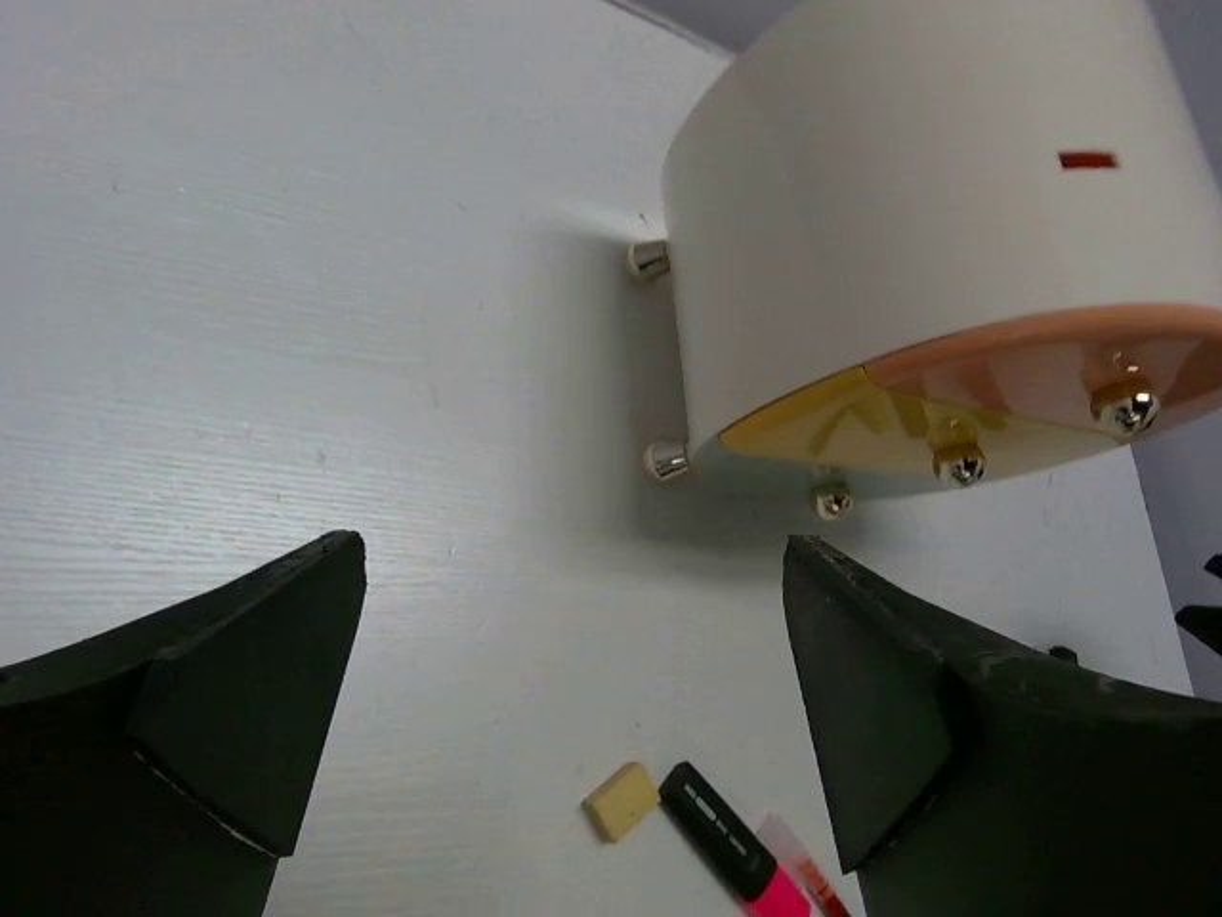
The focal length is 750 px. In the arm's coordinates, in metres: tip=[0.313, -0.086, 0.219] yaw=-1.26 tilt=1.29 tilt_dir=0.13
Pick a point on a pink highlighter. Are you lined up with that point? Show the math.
Pink highlighter: at (728, 845)
Where the gripper would land if lowered straight down: (324, 651)
Error right in the image ≈ 0.205 m
Error up in the image ≈ -0.084 m
Image right, in the arm's axes = (cos(yaw), sin(yaw)) = (cos(-1.26), sin(-1.26)) = (0.306, -0.952)
Image up, in the arm's axes = (-sin(yaw), cos(yaw)) = (0.952, 0.306)
Move = error right × image right + error up × image up = 0.205 × (0.306, -0.952) + (-0.084) × (0.952, 0.306) = (-0.017, -0.221) m
Goal = tip + move = (0.313, -0.086) + (-0.017, -0.221) = (0.296, -0.307) m
Length of the move = √((-0.017)² + (-0.221)²) = 0.222 m
Lined up (within 0.02 m)? 0.222 ≥ 0.02, so no
